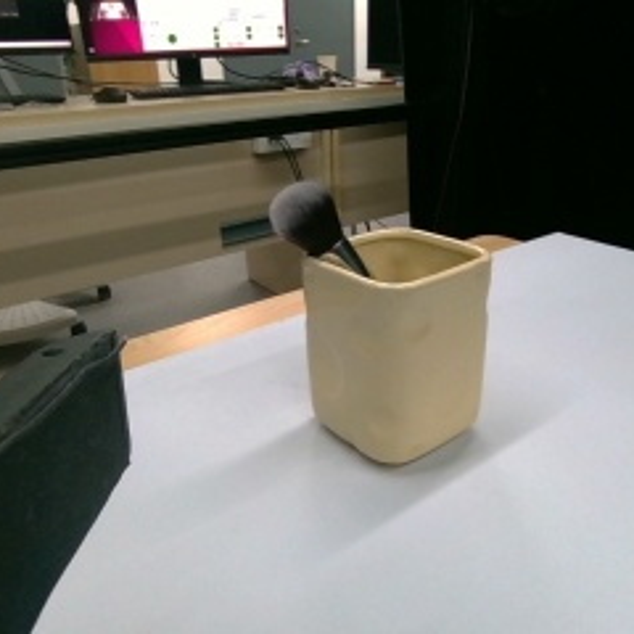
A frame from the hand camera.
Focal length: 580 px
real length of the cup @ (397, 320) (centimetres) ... 13.8
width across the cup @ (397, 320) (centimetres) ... 9.7
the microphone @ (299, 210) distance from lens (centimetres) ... 29.2
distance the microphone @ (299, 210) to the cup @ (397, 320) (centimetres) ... 7.6
